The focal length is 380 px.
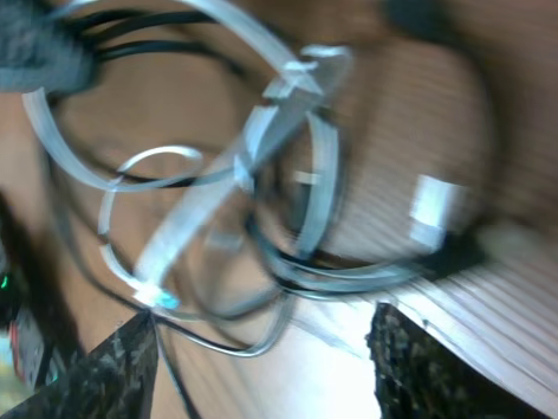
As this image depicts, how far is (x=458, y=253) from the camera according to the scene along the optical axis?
0.145 m

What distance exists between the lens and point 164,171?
26.1 cm

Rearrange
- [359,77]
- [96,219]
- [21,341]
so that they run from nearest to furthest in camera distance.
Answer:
[359,77]
[96,219]
[21,341]

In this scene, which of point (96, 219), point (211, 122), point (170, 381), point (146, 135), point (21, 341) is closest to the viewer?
point (211, 122)

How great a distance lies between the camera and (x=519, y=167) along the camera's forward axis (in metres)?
0.134

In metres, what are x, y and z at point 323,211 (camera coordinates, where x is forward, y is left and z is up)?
(0.181, -0.020, -0.001)

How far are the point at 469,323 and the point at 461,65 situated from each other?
0.094m

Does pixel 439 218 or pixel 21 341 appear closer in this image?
pixel 439 218

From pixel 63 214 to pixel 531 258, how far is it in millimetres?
380

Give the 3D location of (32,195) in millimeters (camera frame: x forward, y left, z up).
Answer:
(423, 285, 16)

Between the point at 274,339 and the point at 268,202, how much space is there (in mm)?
70

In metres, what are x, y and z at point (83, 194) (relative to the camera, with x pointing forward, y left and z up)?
(0.339, 0.179, 0.014)

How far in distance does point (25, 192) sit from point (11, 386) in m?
0.216

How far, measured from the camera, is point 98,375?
67 millimetres

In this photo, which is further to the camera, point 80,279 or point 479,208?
point 80,279

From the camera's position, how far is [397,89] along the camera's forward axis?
16.0cm

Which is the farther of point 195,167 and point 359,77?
point 195,167

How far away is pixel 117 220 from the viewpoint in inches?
11.81

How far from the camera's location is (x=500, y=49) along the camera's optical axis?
0.138m

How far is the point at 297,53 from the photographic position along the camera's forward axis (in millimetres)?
191

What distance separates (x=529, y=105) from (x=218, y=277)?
0.169 m

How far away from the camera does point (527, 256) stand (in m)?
0.132

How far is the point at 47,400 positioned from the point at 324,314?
135 millimetres
